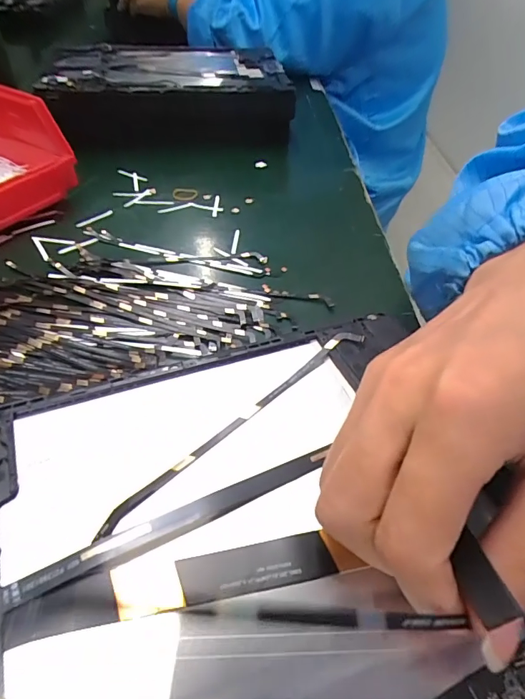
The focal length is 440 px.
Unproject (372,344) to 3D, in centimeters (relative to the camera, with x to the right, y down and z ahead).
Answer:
(5.1, -0.3, 20.5)

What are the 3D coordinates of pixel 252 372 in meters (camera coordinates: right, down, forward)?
(-0.005, 0.010, 0.201)

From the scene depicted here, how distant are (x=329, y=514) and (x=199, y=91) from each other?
0.430 m

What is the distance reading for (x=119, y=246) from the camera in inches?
12.87

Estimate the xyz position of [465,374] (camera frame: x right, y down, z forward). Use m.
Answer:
(0.051, 0.006, 0.110)

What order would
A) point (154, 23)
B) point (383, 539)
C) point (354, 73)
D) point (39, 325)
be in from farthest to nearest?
point (154, 23) → point (354, 73) → point (39, 325) → point (383, 539)

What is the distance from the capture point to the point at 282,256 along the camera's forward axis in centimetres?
32.8

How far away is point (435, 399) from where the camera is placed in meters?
0.109

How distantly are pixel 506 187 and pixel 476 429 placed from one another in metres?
0.132

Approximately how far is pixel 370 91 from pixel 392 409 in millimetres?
721

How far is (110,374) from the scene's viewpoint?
237mm

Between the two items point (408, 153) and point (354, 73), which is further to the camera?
point (408, 153)

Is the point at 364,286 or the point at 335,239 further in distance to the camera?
the point at 335,239

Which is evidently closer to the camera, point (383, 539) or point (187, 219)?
point (383, 539)

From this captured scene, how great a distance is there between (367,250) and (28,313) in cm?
24.7

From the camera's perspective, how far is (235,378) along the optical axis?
0.649 feet

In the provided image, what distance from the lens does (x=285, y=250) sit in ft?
1.100

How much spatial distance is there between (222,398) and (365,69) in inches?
25.90

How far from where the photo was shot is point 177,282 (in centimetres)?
29.7

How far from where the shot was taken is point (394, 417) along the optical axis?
0.399 ft

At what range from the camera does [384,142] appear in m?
0.754

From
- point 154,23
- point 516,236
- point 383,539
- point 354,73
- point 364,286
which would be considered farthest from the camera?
point 154,23

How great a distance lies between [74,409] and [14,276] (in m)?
0.169
